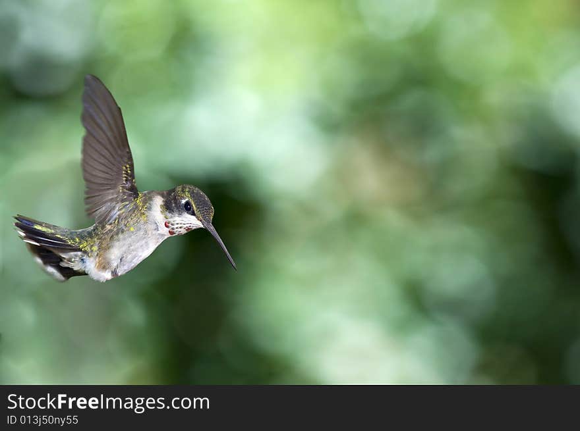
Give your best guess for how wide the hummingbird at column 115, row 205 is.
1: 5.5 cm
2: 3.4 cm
1
